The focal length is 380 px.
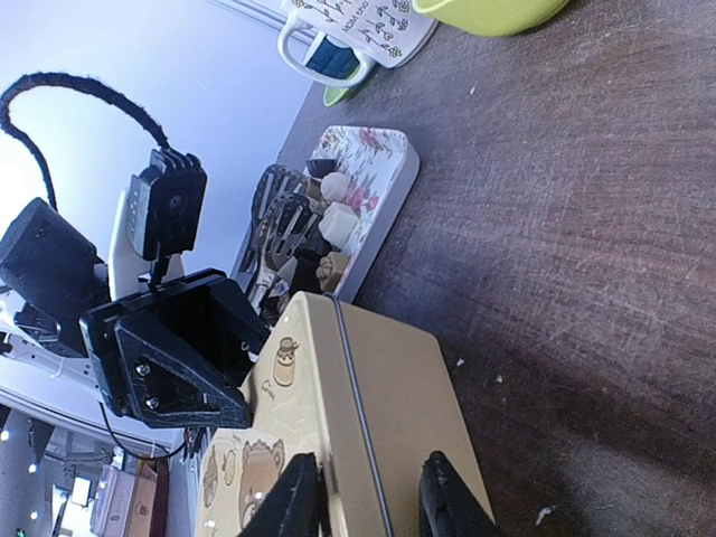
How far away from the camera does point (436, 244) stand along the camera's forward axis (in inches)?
7.12

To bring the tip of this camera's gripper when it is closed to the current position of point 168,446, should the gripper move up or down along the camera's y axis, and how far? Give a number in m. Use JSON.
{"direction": "down", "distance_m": 0.384}

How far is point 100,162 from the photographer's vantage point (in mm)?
624

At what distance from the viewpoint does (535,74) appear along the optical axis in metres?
0.153

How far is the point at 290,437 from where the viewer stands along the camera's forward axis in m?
0.111

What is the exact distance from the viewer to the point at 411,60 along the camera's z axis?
0.974 feet

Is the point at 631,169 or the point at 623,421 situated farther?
the point at 631,169

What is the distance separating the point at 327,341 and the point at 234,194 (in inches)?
27.81

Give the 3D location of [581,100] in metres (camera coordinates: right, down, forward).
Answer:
(0.087, -0.067, 0.125)

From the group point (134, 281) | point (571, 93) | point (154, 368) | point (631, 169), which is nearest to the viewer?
point (631, 169)

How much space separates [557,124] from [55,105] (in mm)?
879

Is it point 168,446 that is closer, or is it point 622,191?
point 622,191

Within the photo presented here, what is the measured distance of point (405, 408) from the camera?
111 millimetres

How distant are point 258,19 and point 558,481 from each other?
2.969ft

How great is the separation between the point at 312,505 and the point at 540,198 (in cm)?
12.6

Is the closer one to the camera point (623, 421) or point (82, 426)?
point (623, 421)

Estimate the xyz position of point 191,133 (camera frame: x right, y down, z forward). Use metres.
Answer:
(-0.352, -0.272, 0.694)

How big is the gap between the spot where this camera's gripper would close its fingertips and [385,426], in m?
0.013

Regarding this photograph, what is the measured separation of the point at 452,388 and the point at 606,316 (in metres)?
0.063

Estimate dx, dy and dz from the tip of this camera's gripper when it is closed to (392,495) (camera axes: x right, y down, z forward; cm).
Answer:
(0.6, 0.3, -0.8)

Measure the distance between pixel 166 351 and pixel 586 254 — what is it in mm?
175

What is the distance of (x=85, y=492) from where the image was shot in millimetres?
2832

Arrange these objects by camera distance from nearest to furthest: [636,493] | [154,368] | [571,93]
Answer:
[636,493] → [571,93] → [154,368]

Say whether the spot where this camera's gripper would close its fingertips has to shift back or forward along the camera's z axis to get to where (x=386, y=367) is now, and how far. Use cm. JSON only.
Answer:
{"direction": "forward", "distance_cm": 2.8}

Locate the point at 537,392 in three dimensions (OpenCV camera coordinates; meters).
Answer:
(0.055, 0.040, 0.106)

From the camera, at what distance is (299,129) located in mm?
632

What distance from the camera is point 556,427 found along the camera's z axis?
0.313ft
